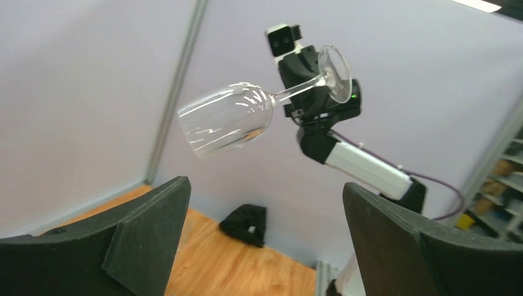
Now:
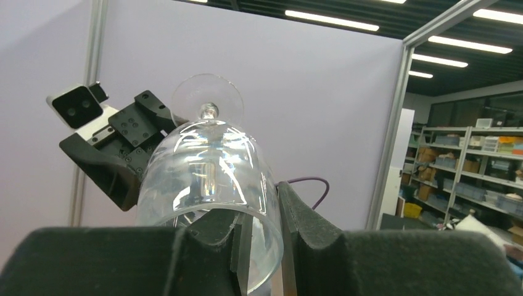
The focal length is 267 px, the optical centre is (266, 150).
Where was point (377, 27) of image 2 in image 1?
[497, 7]
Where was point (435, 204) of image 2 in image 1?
[492, 222]
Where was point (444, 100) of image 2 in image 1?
out of view
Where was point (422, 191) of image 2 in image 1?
[480, 204]
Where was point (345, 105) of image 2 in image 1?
[455, 98]
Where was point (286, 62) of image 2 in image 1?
[402, 37]
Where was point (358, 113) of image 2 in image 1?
[468, 110]
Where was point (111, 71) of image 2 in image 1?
[217, 13]
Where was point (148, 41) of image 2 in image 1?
out of view
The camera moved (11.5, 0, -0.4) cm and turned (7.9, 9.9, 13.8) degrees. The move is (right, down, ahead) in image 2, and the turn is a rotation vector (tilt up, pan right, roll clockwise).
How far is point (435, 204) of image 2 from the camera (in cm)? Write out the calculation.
Same point in image 1: (492, 222)
Lens distortion: small
Without the rotation = (492, 222) rotated by (-7.9, -9.9, -13.8) degrees = (441, 205)
Shift in x = 441 - 435 = 6 px, too small to triangulate
Depth by eye ≈ 507.9 cm
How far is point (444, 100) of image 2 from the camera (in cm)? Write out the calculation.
Same point in image 1: out of view, so can't triangulate
Depth by eye ≈ 542.8 cm
